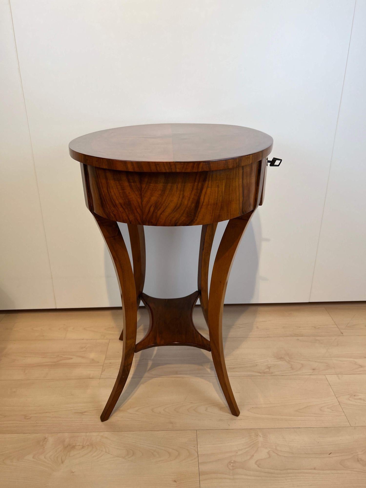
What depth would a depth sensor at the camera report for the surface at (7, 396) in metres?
It's roughly 1.53 m from the lens.
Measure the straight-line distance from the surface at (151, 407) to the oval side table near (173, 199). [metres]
approx 0.72 m
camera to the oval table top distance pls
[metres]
1.18 m or so.
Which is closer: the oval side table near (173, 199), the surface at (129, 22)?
Pretty sure it's the oval side table near (173, 199).
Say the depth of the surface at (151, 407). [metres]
About 1.48 m from the camera.
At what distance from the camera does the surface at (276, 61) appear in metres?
It's about 1.56 m away.
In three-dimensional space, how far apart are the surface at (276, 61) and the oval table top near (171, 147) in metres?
Around 0.62 m, point to point.
